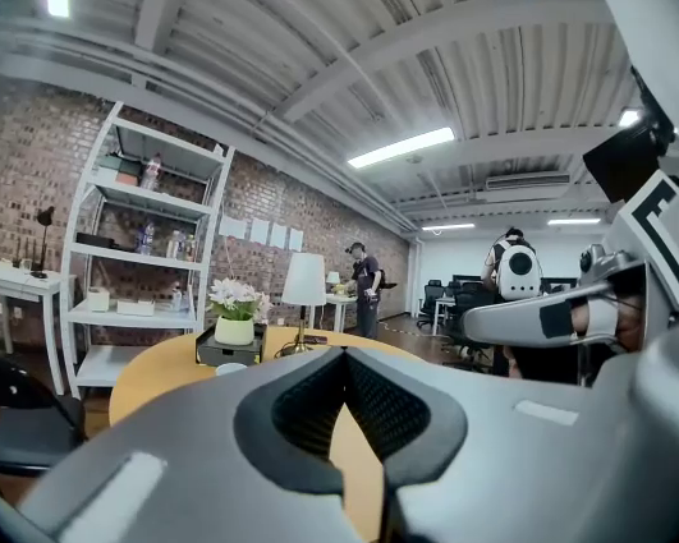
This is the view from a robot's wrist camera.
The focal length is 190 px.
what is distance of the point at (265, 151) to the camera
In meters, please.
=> 2.07 metres
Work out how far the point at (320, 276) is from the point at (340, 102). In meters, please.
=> 2.17 metres
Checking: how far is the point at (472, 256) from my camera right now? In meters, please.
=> 4.47 metres
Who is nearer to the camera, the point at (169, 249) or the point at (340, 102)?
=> The point at (169, 249)
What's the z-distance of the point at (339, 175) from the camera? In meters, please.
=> 2.63 metres
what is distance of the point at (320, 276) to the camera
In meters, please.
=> 0.65 metres
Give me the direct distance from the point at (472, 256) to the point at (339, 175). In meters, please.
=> 4.09 metres
